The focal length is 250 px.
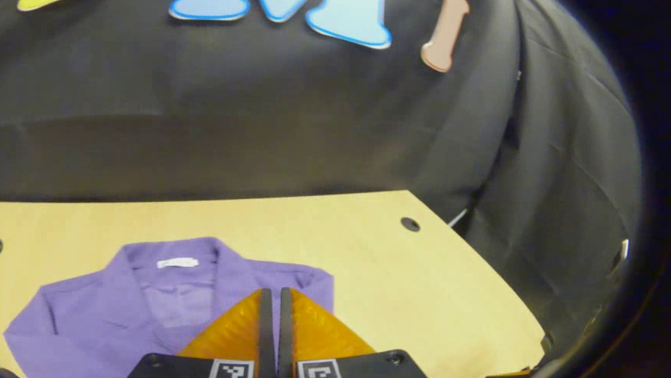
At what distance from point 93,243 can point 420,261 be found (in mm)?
581

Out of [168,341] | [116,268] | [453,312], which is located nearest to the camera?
[168,341]

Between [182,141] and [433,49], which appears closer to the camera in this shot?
[182,141]

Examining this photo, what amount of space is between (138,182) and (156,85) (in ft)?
0.715

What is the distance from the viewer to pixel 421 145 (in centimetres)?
67.0

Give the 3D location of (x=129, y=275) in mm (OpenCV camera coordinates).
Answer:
(-247, 128, 210)

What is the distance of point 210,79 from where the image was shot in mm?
338

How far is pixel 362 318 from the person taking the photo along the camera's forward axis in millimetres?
304

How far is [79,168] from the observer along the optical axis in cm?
27.8

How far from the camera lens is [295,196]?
22.39 inches

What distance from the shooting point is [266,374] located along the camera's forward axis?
0.059 metres

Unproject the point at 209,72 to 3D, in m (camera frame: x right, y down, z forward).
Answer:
(-0.198, -0.225, 0.330)

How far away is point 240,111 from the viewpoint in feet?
1.283

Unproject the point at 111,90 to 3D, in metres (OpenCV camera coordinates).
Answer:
(-0.363, -0.197, 0.255)

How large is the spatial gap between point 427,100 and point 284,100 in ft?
1.293

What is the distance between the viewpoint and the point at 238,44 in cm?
32.4

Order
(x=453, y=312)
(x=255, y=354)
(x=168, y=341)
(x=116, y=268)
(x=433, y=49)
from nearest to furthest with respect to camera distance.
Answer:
1. (x=255, y=354)
2. (x=168, y=341)
3. (x=116, y=268)
4. (x=453, y=312)
5. (x=433, y=49)

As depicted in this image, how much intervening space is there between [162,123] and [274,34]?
0.879 ft

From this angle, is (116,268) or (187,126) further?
(187,126)

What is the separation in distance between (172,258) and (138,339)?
148 mm

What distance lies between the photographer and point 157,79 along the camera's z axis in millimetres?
294

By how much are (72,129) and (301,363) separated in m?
0.523

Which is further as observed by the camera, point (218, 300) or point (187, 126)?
point (187, 126)
